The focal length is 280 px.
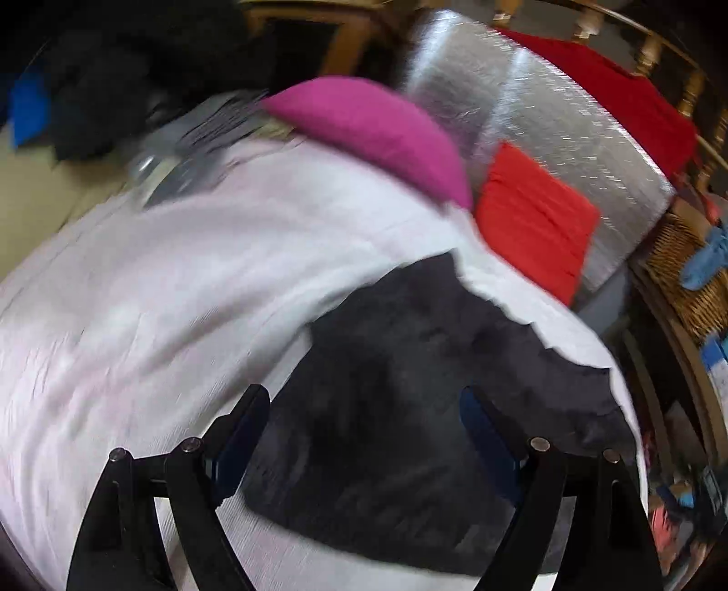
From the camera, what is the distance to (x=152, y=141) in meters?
0.279

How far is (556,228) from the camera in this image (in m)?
0.659

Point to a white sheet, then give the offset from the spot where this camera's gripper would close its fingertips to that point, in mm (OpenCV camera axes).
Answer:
(181, 282), offset (-198, -67, 127)

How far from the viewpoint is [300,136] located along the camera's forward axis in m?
0.444

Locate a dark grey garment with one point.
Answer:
(409, 409)

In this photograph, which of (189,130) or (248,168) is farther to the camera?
(248,168)

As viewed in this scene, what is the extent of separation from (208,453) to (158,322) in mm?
218

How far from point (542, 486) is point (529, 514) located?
1.1 cm

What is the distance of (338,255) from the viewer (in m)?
0.389

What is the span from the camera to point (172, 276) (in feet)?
0.847

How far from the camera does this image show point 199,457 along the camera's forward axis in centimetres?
6.3

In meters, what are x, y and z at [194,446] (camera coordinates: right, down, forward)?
(-0.051, 0.041, 0.066)

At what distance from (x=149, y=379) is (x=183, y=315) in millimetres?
76

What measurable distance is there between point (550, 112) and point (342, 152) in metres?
0.714

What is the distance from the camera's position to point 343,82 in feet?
1.325

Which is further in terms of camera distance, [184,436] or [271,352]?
[271,352]

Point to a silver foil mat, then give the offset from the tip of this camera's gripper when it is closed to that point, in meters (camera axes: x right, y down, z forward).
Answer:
(546, 113), offset (0.576, -0.657, 0.432)

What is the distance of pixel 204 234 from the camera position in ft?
1.063

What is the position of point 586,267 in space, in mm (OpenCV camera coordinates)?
(838, -166, 787)

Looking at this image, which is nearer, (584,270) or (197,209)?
(197,209)
